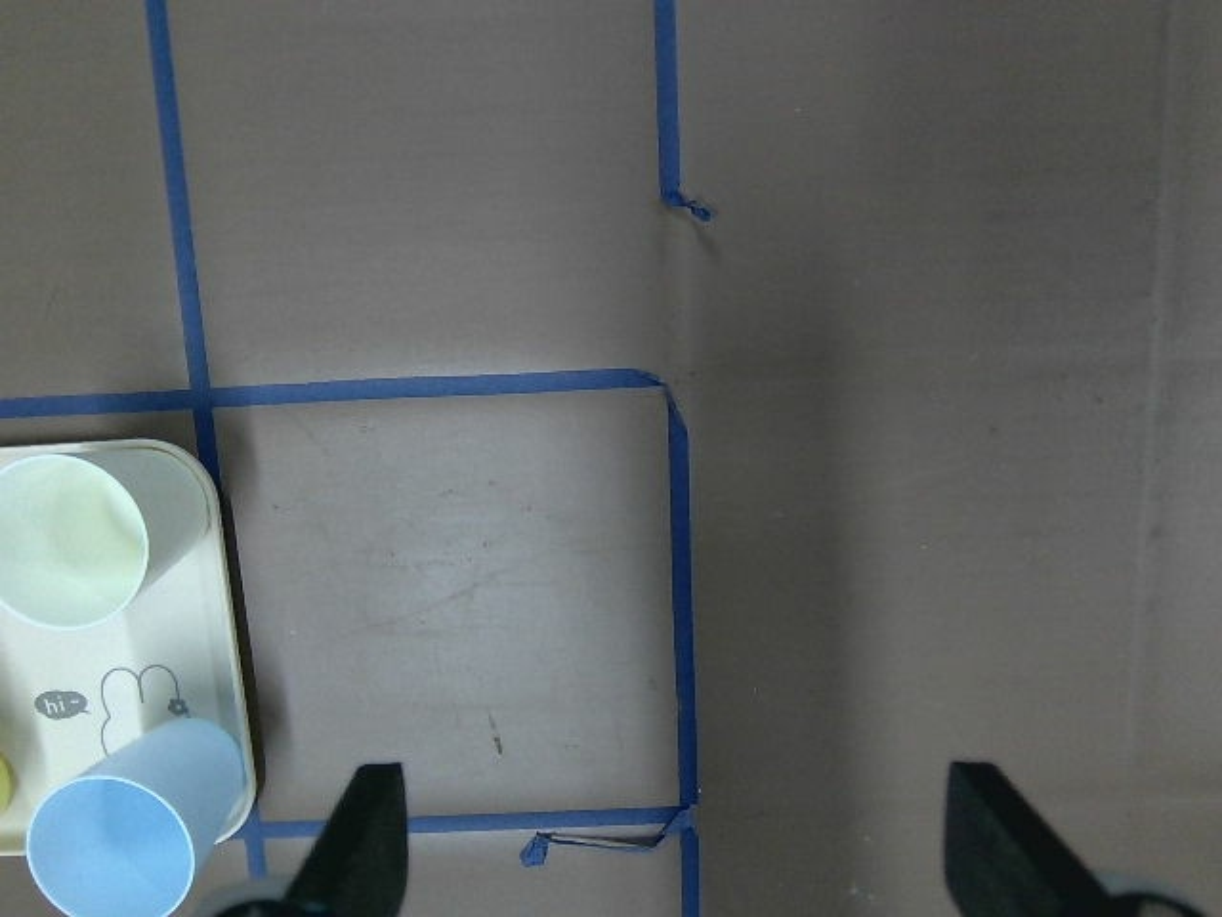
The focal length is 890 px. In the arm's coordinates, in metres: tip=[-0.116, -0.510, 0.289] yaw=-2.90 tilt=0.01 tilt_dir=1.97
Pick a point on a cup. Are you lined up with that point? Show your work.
Cup: pixel (121, 841)
Going straight down, the gripper lands at: (643, 506)
Error right in the picture ≈ -0.266 m
Error up in the picture ≈ -0.161 m
Picture right, in the arm's axes = (cos(yaw), sin(yaw)) = (cos(-2.90), sin(-2.90)) = (-0.971, -0.239)
Picture up, in the arm's axes = (-sin(yaw), cos(yaw)) = (0.239, -0.971)
Move = error right × picture right + error up × picture up = -0.266 × (-0.971, -0.239) + (-0.161) × (0.239, -0.971) = (0.220, 0.220) m
Goal = tip + move = (-0.116, -0.510) + (0.220, 0.220) = (0.104, -0.290) m
Length of the move = √(0.220² + 0.220²) = 0.311 m
Lined up (within 0.02 m)? 0.311 ≥ 0.02, so no
